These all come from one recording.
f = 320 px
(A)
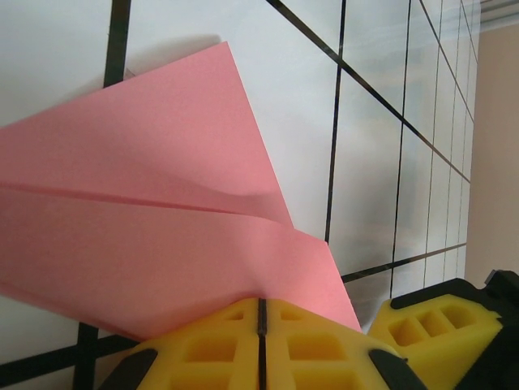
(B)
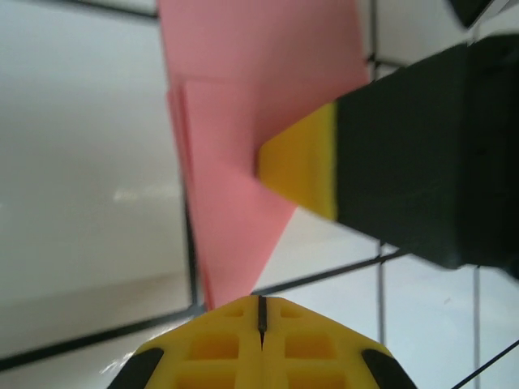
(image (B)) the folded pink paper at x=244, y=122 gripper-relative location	1 centimeter to the left / 4 centimeters up / 5 centimeters forward.
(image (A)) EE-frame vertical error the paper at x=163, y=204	4 centimeters up.
